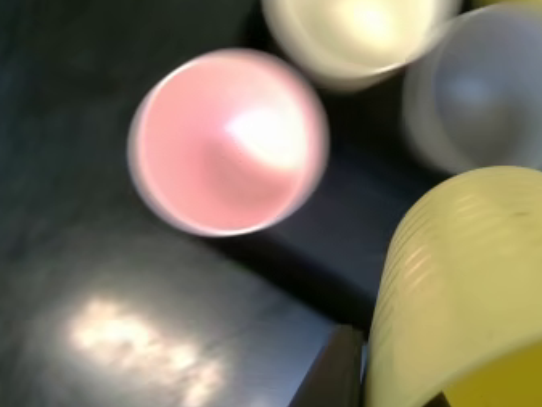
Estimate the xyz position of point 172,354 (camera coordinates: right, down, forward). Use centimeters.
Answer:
(-5.2, 8.2, 29.4)

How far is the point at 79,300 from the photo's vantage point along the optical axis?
11.73 inches

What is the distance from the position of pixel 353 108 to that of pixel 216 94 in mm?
101

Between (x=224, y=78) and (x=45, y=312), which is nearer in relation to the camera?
(x=224, y=78)

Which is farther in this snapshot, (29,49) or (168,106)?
(29,49)

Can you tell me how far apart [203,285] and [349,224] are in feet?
0.287

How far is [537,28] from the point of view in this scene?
0.662 feet

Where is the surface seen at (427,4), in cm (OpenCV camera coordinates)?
(6.8, -8.7, 21.9)

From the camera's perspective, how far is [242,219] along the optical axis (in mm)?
214

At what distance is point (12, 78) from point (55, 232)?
0.088 metres

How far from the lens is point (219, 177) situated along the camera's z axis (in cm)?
22.4

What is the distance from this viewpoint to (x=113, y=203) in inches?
11.78

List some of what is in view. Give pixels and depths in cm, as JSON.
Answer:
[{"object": "grey cup", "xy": [499, 86], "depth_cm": 22.3}, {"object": "pink cup", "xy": [230, 142], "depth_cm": 22.9}]

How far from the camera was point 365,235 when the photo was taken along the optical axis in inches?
11.41

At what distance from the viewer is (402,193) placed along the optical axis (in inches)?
11.35

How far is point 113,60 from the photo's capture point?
30.3 cm

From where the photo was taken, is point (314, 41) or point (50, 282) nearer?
point (314, 41)

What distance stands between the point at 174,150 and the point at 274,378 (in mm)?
145
